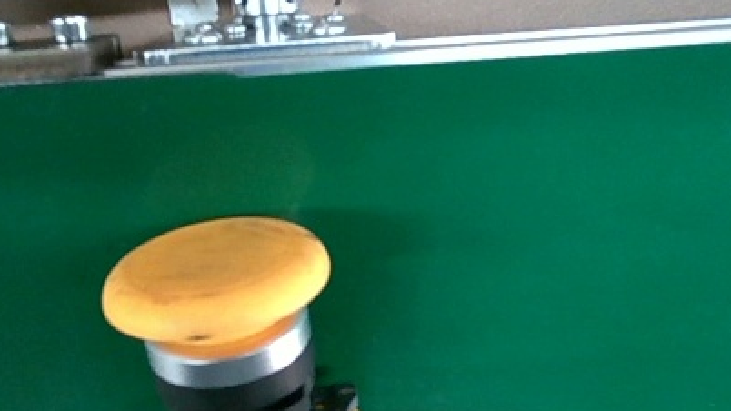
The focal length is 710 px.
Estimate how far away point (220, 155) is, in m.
0.133
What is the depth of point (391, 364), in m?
0.151
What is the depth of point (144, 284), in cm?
11.4
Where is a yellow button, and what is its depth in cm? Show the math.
Location: (208, 290)
Endpoints: (105, 311), (329, 266)
Size in the image = √((329 - 105)² + (311 - 266)²) = 228 px
Physical size ≈ 3.8 cm
Depth = focal length · physical size / size in the image = 710 · 3.8 / 228 = 11.8 cm
